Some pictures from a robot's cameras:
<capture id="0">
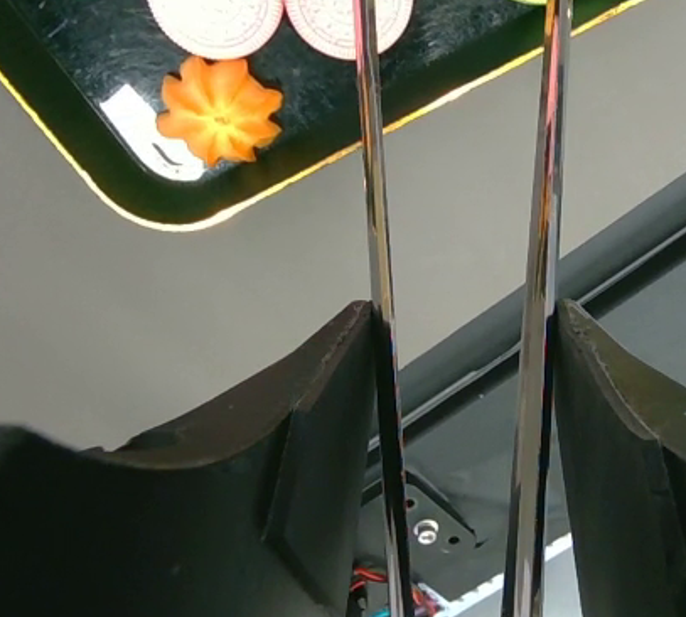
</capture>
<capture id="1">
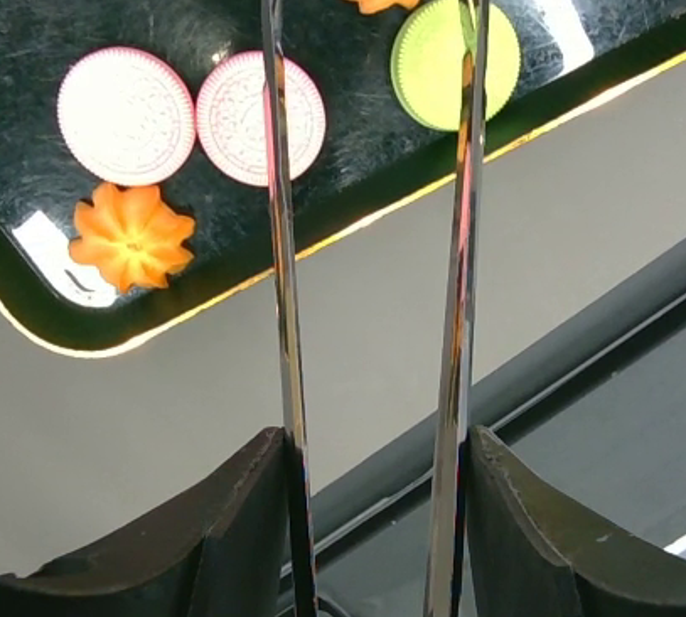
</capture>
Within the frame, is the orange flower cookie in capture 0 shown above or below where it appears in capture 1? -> above
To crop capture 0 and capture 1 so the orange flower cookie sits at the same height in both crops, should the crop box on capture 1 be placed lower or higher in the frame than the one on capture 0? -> lower
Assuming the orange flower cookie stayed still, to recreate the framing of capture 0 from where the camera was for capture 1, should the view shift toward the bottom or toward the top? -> toward the bottom
